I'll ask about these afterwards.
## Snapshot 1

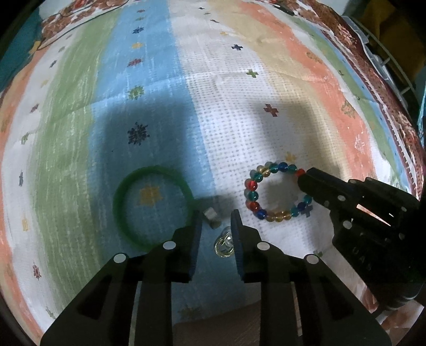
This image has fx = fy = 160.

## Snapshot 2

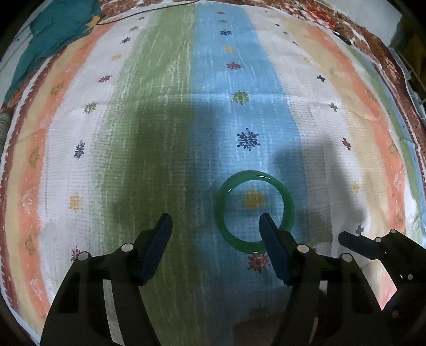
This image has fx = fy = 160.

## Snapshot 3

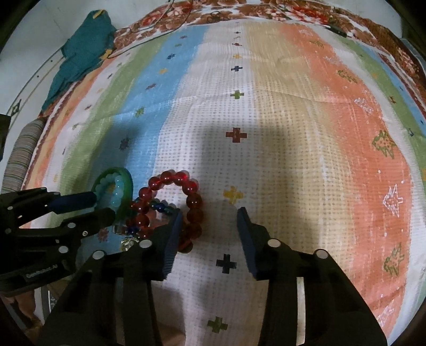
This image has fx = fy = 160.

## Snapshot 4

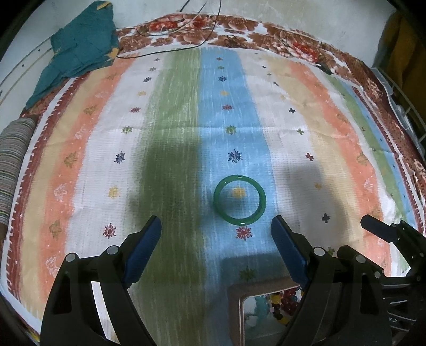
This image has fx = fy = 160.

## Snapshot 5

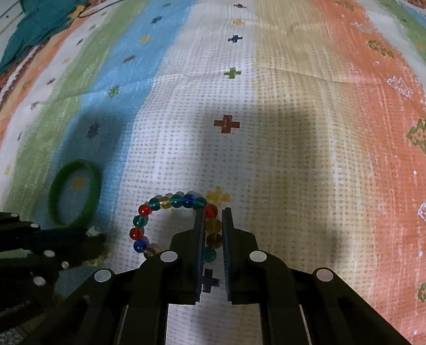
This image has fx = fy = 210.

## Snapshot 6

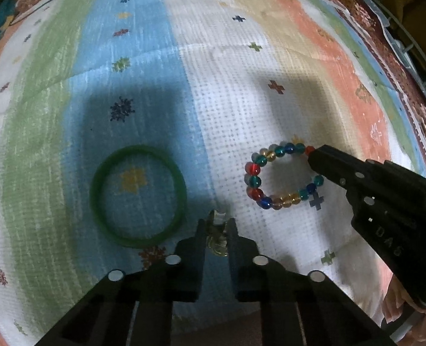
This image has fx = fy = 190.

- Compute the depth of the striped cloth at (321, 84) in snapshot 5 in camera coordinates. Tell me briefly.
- 16.2 centimeters from the camera.
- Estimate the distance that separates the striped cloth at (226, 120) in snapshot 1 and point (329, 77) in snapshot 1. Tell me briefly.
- I'd say 27.4 centimeters.
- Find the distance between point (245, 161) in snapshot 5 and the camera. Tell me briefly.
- Around 14.9 centimeters.
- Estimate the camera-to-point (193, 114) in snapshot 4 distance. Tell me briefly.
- It's about 28.9 centimeters away.
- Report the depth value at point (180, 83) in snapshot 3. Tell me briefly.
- I'd estimate 21.4 centimeters.
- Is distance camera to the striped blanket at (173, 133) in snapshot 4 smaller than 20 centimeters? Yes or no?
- No
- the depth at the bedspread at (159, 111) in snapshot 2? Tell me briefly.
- 15.8 centimeters from the camera.
